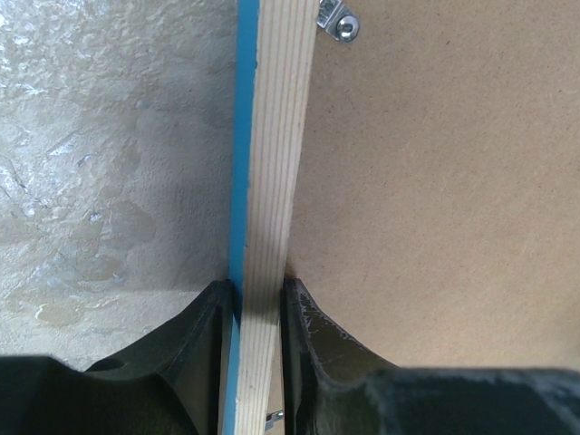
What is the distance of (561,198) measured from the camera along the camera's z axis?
0.607 ft

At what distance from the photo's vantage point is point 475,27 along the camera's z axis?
0.123 m

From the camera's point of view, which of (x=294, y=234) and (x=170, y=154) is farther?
(x=294, y=234)

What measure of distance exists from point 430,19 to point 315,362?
0.104 m

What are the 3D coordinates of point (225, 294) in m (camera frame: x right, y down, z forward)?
(-0.021, 0.024, 0.123)

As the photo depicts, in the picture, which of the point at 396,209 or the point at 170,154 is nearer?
the point at 170,154

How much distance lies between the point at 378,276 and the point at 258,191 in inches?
3.21

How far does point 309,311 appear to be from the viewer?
4.21 inches

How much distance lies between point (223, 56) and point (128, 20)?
0.083 ft

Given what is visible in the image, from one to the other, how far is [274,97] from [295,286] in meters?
0.061

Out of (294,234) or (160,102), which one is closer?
(160,102)

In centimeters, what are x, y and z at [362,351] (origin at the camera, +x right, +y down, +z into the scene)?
(1.5, 2.7, 7.9)

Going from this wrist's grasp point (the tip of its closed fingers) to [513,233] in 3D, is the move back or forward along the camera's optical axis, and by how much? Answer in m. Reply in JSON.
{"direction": "forward", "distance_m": 0.039}

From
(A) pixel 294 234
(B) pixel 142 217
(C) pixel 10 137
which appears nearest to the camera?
(C) pixel 10 137

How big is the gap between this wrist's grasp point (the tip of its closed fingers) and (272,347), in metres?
0.026

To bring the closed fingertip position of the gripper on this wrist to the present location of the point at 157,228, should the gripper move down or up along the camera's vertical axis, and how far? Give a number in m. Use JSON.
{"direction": "up", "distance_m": 0.023}

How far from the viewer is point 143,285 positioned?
13.9cm

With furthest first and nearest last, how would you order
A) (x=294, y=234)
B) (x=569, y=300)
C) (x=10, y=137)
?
(x=569, y=300) > (x=294, y=234) > (x=10, y=137)

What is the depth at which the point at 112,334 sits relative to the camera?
147 mm

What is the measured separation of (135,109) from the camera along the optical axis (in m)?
0.107

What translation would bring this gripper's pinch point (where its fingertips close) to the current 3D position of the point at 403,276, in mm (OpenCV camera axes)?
(64, 1, 30)

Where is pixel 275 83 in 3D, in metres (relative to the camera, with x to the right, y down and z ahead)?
(-0.004, -0.036, 0.104)

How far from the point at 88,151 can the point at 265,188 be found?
5.2 cm

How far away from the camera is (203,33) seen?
102mm

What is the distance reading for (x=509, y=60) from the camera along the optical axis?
0.135m

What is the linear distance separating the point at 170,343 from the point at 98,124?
0.064 metres

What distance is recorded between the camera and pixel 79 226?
119 mm
